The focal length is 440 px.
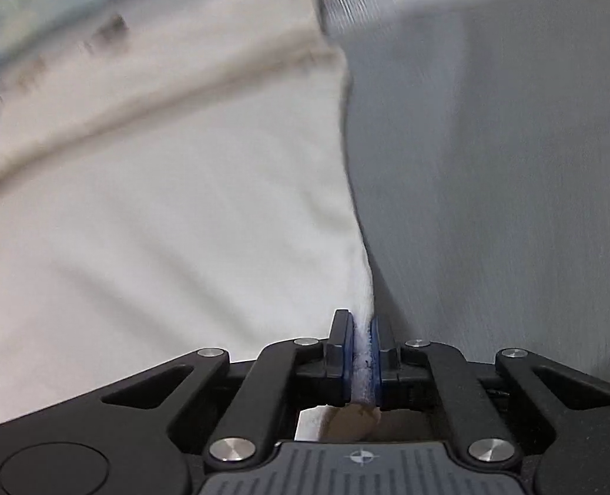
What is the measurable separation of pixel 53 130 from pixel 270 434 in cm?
51.3

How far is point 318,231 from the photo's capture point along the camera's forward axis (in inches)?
10.78

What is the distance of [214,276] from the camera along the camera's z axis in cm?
28.1

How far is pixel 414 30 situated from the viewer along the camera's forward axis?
0.348 metres

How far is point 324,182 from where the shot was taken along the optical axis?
29.1 centimetres

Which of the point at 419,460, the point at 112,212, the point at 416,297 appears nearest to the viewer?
the point at 419,460

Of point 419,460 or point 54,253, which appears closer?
point 419,460

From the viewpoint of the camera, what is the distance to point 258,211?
0.970 ft

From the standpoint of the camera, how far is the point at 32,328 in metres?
0.310

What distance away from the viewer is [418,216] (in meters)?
0.259

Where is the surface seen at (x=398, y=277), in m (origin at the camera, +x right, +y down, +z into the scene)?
(0.053, 0.017, 0.244)

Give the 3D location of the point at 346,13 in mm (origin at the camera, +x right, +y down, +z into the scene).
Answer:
(36, -230, 389)

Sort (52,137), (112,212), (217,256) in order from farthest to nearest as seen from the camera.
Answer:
(52,137), (112,212), (217,256)

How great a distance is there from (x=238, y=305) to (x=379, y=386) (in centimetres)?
18.0

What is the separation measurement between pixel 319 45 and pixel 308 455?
1.247ft

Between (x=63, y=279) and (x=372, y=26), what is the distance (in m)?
0.349

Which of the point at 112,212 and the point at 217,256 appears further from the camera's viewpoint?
the point at 112,212

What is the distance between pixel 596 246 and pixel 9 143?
648 millimetres

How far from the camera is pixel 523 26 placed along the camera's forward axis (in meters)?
0.316

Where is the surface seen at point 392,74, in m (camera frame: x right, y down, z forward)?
(0.068, -0.138, 0.326)

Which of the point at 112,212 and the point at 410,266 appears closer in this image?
the point at 410,266

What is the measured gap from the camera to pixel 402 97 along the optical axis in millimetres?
311

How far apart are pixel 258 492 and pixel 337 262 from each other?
210 mm
